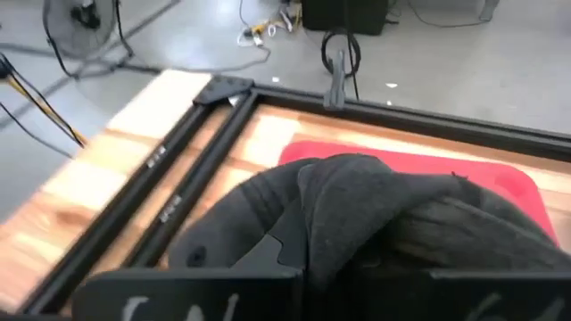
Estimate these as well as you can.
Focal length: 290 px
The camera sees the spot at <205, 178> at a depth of 0.30 meters.
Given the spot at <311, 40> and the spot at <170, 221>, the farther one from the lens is the spot at <311, 40>.
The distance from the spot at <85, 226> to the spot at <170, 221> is 0.09 meters.
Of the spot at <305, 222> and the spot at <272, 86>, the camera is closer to the spot at <305, 222>.
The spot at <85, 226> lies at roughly 0.28 meters from the camera.
